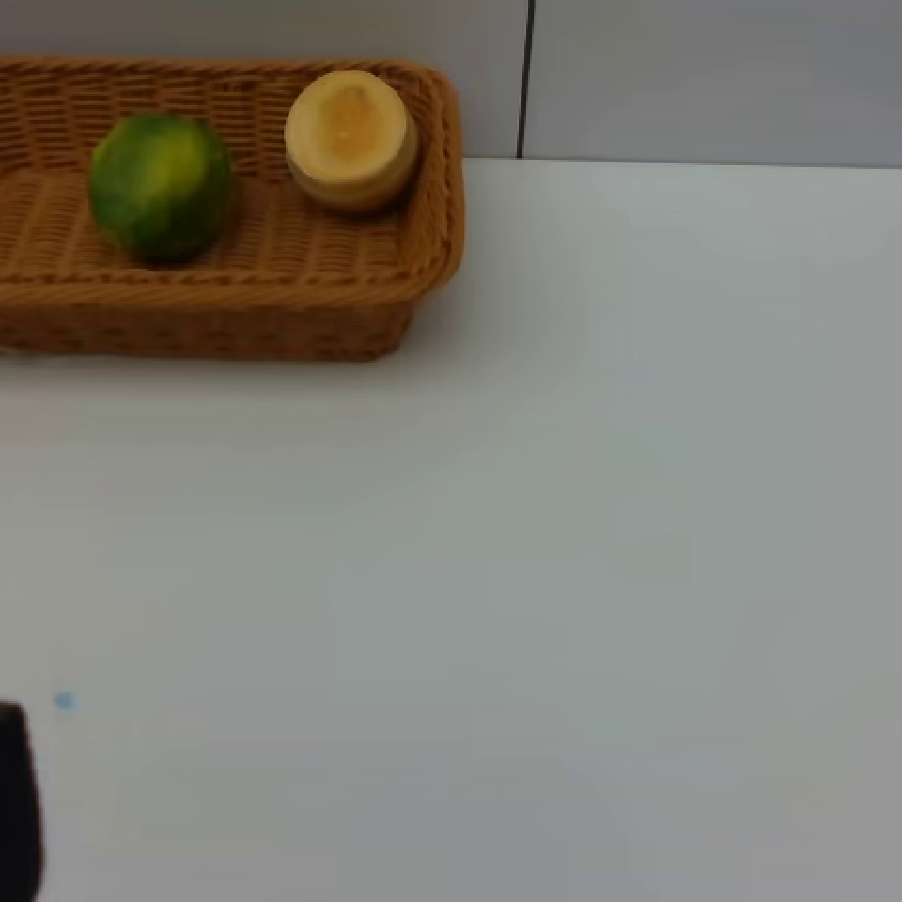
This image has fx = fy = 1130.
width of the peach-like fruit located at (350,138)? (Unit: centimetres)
6.8
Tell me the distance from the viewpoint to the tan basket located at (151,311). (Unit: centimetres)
48.9
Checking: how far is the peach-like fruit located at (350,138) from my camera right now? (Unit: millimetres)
564
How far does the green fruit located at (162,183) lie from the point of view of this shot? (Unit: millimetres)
536
